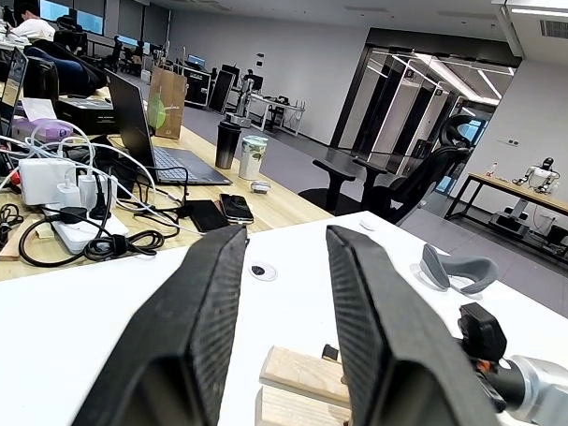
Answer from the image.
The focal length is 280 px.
The point at (48,90) lies at roughly 924 mm from the camera.
Of the point at (44,108) and the point at (234,407), nearest the camera position is the point at (234,407).
The z-distance from the camera to the point at (528,367) is 283 mm.
From the point at (271,222) to the point at (528,367) it is 603 mm.
Of the point at (62,400) and the point at (271,222), the one in front from the camera's view is the point at (62,400).
The distance between the lens and the point at (527,337) is 610 mm.
The distance of the point at (234,407) from the point at (48,90) is about 1110 mm.
